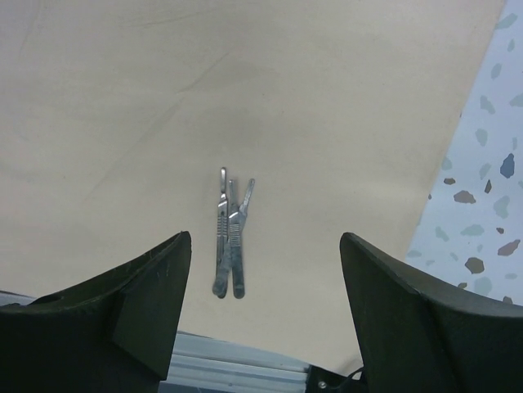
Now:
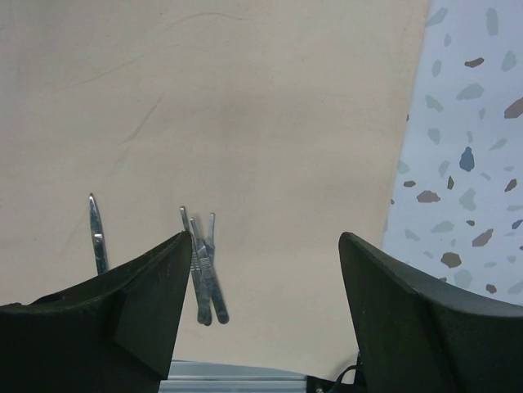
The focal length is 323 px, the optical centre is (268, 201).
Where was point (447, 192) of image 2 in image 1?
[483, 196]
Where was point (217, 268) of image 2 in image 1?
[244, 238]
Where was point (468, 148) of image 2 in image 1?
[511, 155]
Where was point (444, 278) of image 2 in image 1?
[465, 284]
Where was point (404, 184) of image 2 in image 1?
[445, 181]
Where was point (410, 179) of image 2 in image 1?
[451, 177]
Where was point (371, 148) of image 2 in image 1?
[420, 139]
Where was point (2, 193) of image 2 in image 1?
[42, 123]
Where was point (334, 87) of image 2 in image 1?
[397, 72]
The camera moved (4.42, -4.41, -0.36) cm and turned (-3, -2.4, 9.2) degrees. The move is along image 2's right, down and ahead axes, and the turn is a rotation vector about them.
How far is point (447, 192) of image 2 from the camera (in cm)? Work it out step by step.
In image 1: (483, 196)
Lens distortion: small
With the camera's turn undone = (483, 196) rotated by (3, 2.4, -9.2) degrees = (499, 142)
Parallax in x = 499 - 447 = 52 px
Pixels from centre = 499 - 268 = 231 px
Depth = (focal length * move right - pixels from centre * move ahead) / parallax = (323 * 4.42 - 231 * (-0.36)) / 52 = (1427.66 - (-83.16)) / 52 = 1510.82 / 52 = 29.1 cm
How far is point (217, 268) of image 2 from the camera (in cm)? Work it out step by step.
In image 1: (244, 238)
Lens distortion: small
With the camera's turn undone = (244, 238) rotated by (3, 2.4, -9.2) degrees = (262, 223)
Parallax in x = 262 - 217 = 45 px
Pixels from centre = 262 - 268 = -6 px
Depth = (focal length * move right - pixels from centre * move ahead) / parallax = (323 * 4.42 - (-6) * (-0.36)) / 45 = (1427.66 - 2.16) / 45 = 1425.5 / 45 = 31.7 cm
